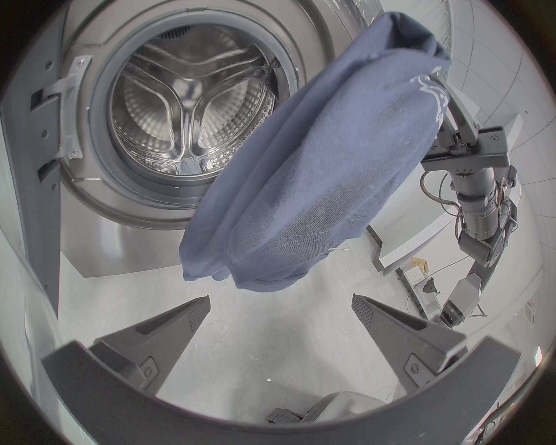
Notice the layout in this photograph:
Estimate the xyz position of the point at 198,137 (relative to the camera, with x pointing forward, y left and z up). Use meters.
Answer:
(0.453, 0.280, 0.298)

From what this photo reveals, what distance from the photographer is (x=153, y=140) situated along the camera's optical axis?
1.165 ft

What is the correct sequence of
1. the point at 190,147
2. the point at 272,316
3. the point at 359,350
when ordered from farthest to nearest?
the point at 359,350
the point at 272,316
the point at 190,147

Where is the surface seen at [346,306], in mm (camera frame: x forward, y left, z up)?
(871, -461, -571)

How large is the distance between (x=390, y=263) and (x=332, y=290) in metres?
1.173

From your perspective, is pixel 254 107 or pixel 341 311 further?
pixel 341 311

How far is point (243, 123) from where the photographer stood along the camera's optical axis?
517 millimetres

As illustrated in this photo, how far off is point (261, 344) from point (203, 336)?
215 millimetres

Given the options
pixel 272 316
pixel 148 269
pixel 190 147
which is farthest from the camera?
pixel 272 316

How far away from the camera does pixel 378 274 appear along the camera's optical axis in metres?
1.572

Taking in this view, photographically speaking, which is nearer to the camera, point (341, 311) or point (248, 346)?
point (248, 346)

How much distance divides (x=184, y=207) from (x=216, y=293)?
36.6 cm

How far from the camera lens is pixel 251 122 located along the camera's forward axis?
51.8 cm

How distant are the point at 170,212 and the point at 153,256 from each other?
0.191 m

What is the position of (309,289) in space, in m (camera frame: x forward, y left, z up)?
(0.792, -0.180, -0.383)

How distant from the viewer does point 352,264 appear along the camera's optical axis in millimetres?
1317

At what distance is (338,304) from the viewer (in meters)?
0.844

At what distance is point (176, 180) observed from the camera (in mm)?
296

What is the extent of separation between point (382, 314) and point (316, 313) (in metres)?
0.787

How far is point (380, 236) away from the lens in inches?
92.13

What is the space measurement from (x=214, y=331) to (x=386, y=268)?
6.705 feet

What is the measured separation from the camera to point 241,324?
18.70 inches
